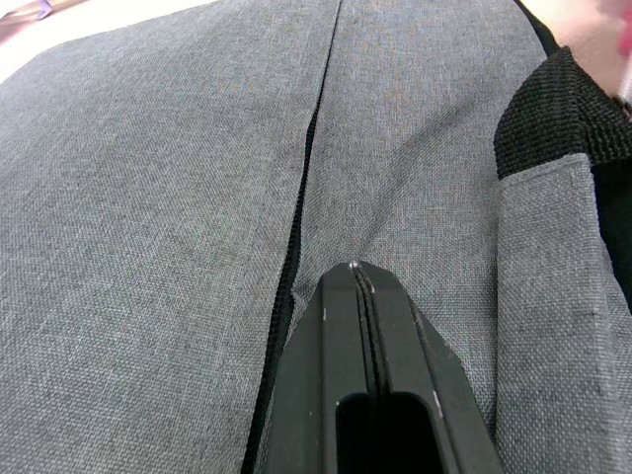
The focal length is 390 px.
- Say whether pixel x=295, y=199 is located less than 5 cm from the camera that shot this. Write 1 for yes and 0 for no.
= 0
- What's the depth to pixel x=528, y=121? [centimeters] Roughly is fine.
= 10
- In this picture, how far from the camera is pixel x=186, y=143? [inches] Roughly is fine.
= 5
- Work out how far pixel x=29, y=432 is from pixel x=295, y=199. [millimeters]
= 78
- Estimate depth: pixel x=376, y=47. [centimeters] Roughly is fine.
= 16
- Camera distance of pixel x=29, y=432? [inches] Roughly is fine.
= 3
